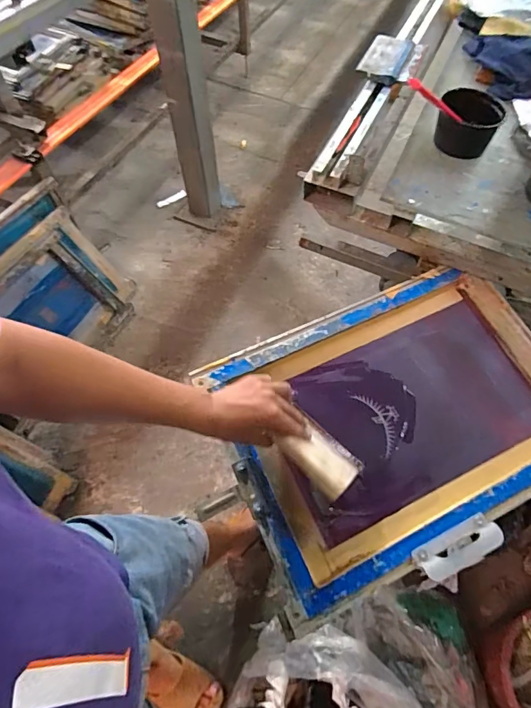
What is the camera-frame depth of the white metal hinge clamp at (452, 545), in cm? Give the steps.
Edges: (420, 572), (498, 524)
True span across the view: about 12.3 cm
Span in pixels = sqrt((498 - 420)^2 + (572 - 524)^2) = 92 px
Focal length: about 460 px
Distance = focal length * true span / span in pixels = 460 * 12.3 / 92 = 61.5 cm
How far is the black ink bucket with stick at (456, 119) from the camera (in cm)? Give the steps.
Edges: (407, 80), (479, 157)
True span across the view: about 20.4 cm
Span in pixels = sqrt((479 - 407)^2 + (157 - 80)^2) = 105 px
Distance = focal length * true span / span in pixels = 460 * 20.4 / 105 = 89.4 cm
